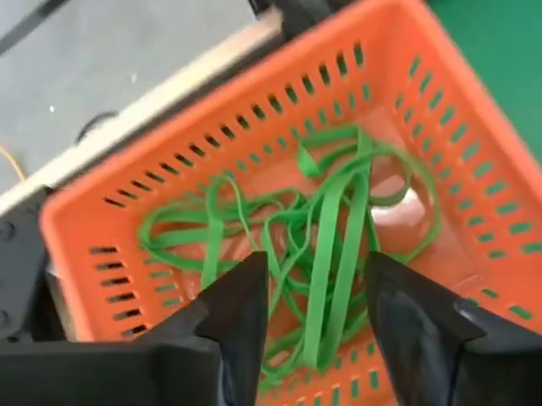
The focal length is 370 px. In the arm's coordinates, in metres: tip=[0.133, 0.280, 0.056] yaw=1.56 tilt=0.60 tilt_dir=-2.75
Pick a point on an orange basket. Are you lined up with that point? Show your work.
Orange basket: pixel (482, 193)
Going straight down, the gripper lands at: (330, 271)
Gap right in the picture ~ 0.054 m
Gap up in the picture ~ 0.026 m
Picture right, in the arm's axes = (cos(yaw), sin(yaw)) = (cos(1.56), sin(1.56)) = (0.011, 1.000)
Picture up, in the arm's axes = (-sin(yaw), cos(yaw)) = (-1.000, 0.011)
Move = gap right * picture right + gap up * picture up = 0.054 * (0.011, 1.000) + 0.026 * (-1.000, 0.011) = (-0.025, 0.054) m
New position = tip + move = (0.133, 0.280) + (-0.025, 0.054) = (0.108, 0.334) m
Distance to move = sqrt((-0.025)**2 + 0.054**2) = 0.060 m
Lined up (within 0.02 m)? 0.060 >= 0.02, so no
